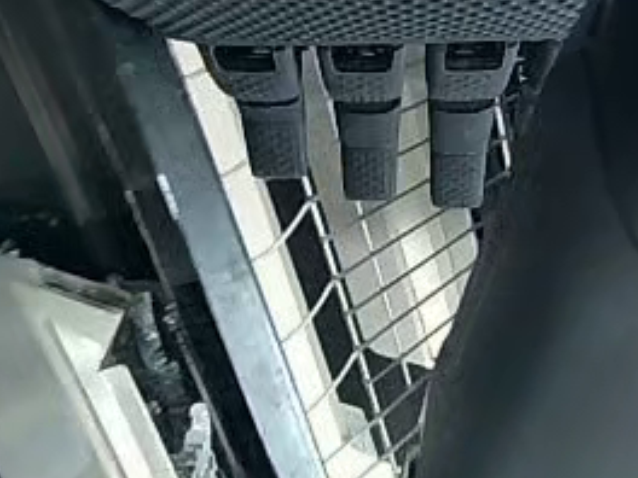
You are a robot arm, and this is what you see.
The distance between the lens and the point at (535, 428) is 3.1 inches.
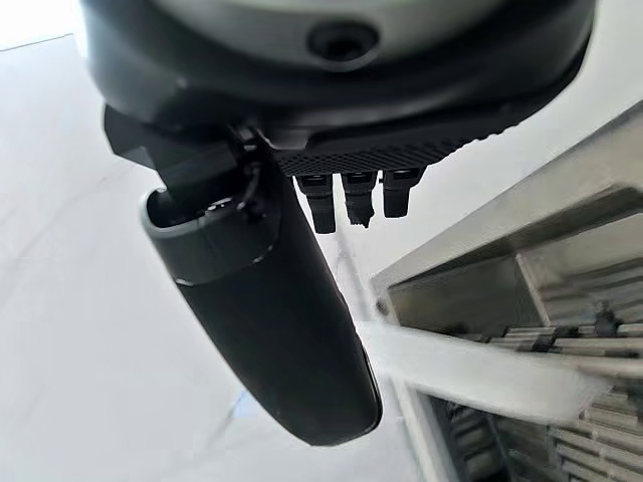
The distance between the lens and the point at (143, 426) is 18.6 inches.
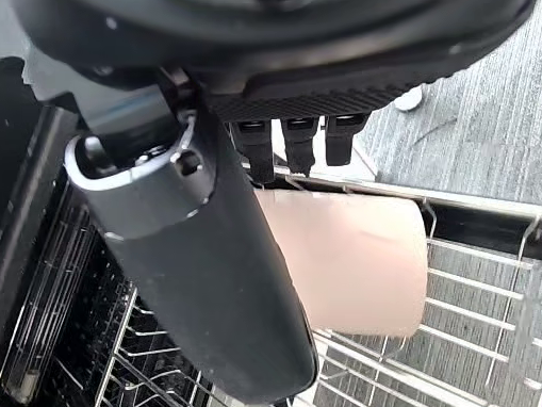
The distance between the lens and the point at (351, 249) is 7.2 inches.
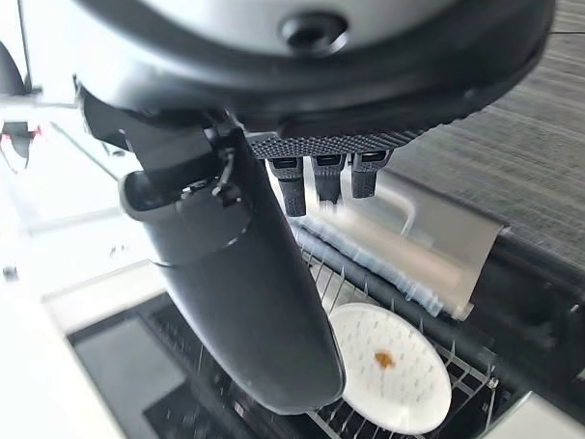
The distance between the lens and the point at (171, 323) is 20.4 inches.
